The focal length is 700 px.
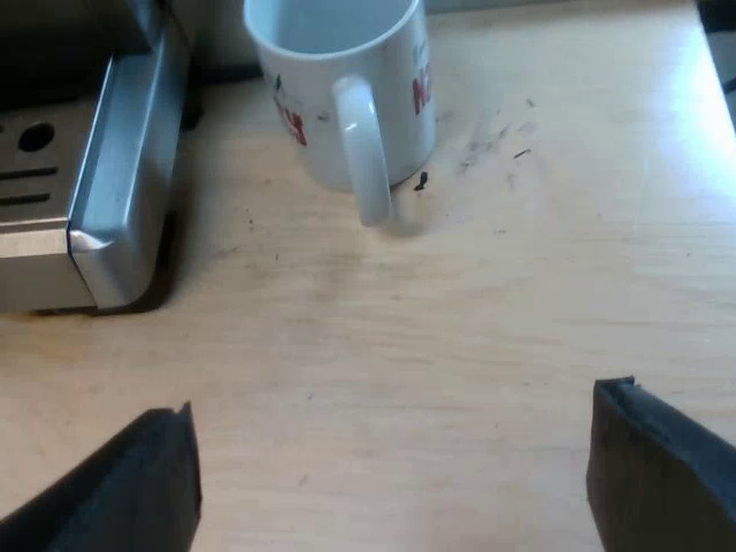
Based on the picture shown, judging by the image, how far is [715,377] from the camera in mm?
306

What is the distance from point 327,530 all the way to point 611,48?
31.2 centimetres

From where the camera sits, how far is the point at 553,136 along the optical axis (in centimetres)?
38.7

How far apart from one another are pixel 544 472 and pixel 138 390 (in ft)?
0.63

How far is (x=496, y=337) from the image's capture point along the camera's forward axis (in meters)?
0.33

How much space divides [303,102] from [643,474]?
27.0 cm

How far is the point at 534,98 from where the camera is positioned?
0.40m

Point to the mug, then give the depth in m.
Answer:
(345, 85), 0.308 m

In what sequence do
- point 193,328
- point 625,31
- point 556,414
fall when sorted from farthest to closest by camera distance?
point 625,31, point 193,328, point 556,414

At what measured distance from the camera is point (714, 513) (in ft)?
0.25

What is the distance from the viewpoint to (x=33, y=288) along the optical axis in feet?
1.12

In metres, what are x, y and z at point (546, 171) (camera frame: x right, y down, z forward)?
(0.090, -0.062, 0.375)

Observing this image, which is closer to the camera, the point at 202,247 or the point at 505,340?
the point at 505,340

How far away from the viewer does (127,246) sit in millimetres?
333

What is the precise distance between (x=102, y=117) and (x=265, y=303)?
4.93 inches

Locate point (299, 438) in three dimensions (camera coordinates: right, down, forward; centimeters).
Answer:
(-3.5, 6.8, 31.6)

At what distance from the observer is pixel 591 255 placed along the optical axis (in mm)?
345

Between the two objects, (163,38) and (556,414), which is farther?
(163,38)
